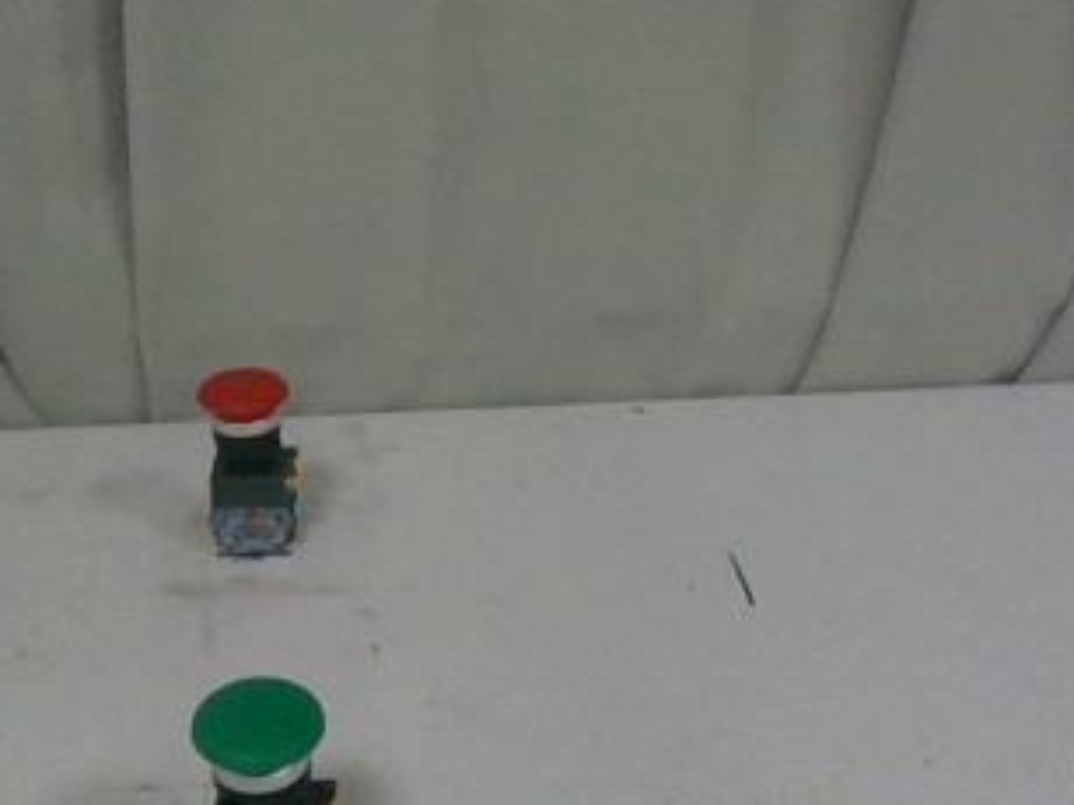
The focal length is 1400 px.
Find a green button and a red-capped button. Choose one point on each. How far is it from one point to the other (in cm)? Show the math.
Green button: pixel (260, 726), depth ≈ 39.4 cm
Red-capped button: pixel (243, 393), depth ≈ 57.9 cm
Offset in the image plane ≈ 11.0 cm
Depth offset = 57.9 − 39.4 = 18.5 cm
Distance = √(offset in the image plane² + depth offset²) = √(11.0² + 18.5²) = 21.5 cm
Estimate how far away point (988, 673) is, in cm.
52.5
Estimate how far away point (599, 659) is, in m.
0.54
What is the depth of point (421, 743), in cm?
49.9
